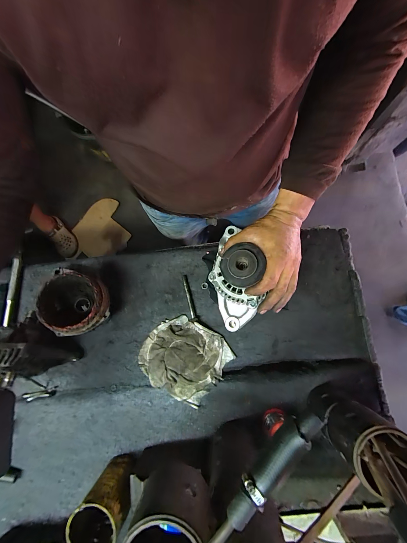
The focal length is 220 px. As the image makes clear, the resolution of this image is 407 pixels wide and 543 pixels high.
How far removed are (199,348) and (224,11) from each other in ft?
1.488

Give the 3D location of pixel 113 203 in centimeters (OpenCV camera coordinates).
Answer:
(-53.6, -40.8, 132.7)

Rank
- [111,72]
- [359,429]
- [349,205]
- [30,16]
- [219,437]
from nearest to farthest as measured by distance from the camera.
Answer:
[30,16], [111,72], [359,429], [219,437], [349,205]

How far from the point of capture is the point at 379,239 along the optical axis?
4.000 ft

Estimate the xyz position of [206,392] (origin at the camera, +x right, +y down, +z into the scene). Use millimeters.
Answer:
(5, 242, 442)

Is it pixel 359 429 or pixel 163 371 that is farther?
pixel 163 371

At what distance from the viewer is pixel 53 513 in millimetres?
407

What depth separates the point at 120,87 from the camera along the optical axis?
0.196 meters

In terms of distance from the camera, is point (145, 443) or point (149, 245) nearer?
point (145, 443)

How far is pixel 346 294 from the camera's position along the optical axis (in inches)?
18.20

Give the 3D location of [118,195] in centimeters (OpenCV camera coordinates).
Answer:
(-51.5, -46.1, 134.4)

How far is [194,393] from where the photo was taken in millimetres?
443

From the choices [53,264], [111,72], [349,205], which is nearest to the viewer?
[111,72]

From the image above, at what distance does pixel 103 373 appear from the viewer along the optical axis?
46.0 cm

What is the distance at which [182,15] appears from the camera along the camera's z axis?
15.6 centimetres

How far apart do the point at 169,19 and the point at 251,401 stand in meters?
0.534

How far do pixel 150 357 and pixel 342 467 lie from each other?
427mm

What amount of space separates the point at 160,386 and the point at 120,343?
4.72 inches

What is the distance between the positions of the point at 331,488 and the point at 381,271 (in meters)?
1.143

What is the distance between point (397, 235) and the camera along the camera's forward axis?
1197 mm

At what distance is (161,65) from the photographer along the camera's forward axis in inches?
7.32

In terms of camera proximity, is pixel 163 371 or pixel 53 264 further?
pixel 53 264

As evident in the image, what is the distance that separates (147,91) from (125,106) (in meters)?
0.026
